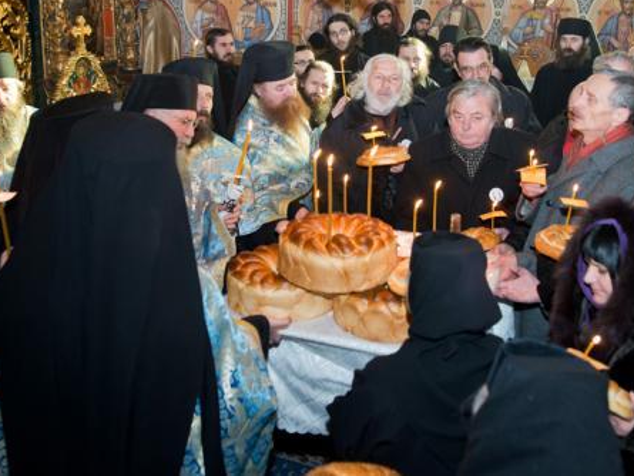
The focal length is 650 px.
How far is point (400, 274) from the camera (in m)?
2.867
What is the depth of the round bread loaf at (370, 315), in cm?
278.3
